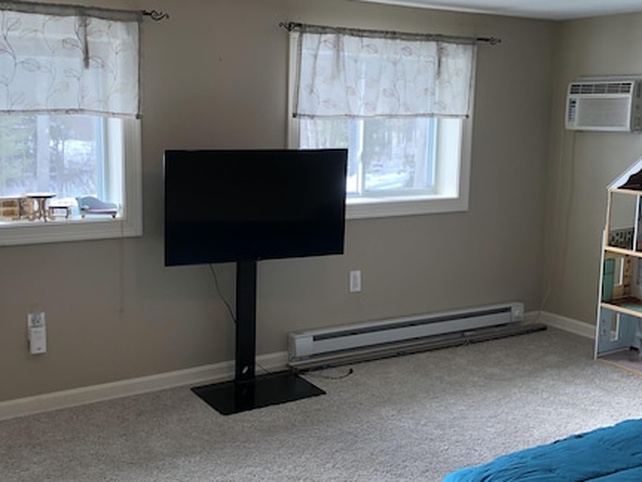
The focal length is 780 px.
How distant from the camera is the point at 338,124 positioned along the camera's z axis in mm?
4732

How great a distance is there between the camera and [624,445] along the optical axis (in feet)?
8.67

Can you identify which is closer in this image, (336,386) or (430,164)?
(336,386)

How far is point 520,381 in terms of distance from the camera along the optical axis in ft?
15.0

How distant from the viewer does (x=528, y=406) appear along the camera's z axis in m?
4.18

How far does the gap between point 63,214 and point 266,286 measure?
1258 mm

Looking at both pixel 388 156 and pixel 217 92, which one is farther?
pixel 388 156

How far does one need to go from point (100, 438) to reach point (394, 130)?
2.63m

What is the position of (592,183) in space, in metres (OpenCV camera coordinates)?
(1.83, -0.39, 5.39)

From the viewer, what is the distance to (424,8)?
16.1ft

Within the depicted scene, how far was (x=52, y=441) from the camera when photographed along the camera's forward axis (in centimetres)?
357

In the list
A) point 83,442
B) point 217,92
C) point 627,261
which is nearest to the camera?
point 83,442

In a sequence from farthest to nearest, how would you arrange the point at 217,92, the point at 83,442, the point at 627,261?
the point at 627,261, the point at 217,92, the point at 83,442

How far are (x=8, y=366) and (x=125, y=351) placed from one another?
60 cm

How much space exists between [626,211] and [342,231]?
2042 mm

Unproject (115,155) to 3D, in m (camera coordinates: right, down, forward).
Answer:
(-1.07, -0.44, 4.01)

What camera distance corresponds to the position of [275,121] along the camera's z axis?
443cm

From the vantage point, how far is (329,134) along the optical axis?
4698mm

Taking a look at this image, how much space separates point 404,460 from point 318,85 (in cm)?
216

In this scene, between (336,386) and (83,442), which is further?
(336,386)

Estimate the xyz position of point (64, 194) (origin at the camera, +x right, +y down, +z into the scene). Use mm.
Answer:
(-1320, -241, 3976)

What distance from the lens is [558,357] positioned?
16.5ft

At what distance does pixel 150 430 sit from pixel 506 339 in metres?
2.65
